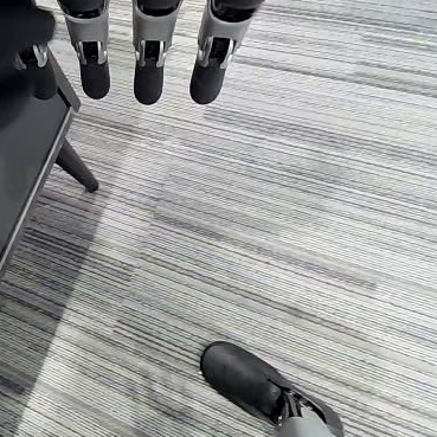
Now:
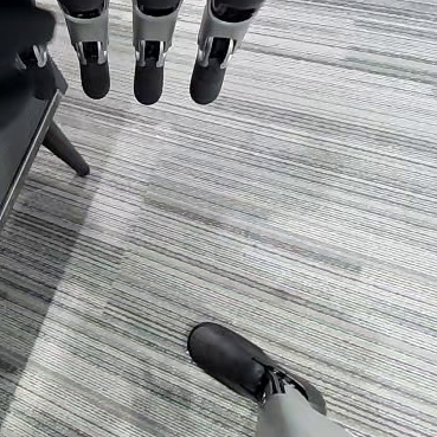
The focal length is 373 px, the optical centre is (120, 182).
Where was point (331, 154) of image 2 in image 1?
[343, 169]
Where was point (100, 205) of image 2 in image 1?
[109, 221]
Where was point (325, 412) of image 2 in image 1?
[343, 435]
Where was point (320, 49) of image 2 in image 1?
[329, 64]
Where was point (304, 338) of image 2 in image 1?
[320, 357]
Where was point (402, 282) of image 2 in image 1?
[418, 299]
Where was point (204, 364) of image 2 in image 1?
[218, 385]
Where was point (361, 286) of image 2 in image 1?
[377, 303]
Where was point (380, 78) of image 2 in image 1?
[390, 93]
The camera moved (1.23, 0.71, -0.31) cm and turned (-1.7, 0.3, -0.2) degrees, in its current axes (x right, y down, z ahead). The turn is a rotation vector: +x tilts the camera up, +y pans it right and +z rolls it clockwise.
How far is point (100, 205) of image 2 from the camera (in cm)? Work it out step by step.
In image 1: (109, 221)
Lens distortion: small
With the camera's turn undone = (109, 221) rotated by (1.7, -0.3, 0.2) degrees = (107, 210)
Parallax in x = 107 - 100 = 7 px, too small to triangulate
Depth: about 64.9 cm
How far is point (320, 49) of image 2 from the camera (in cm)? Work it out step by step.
In image 1: (329, 64)
Lens distortion: small
With the camera's turn undone = (329, 64) rotated by (1.7, -0.3, 0.2) degrees = (329, 53)
Parallax in x = 329 - 320 = 9 px, too small to triangulate
Depth: about 66.3 cm
